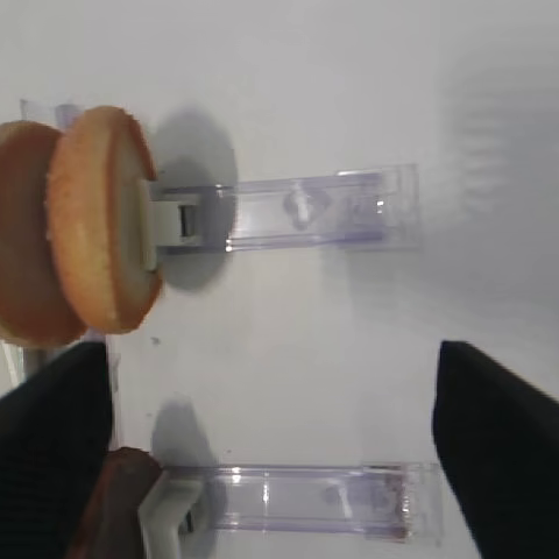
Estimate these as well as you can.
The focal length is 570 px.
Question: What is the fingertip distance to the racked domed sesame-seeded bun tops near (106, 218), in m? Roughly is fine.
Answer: about 0.10 metres

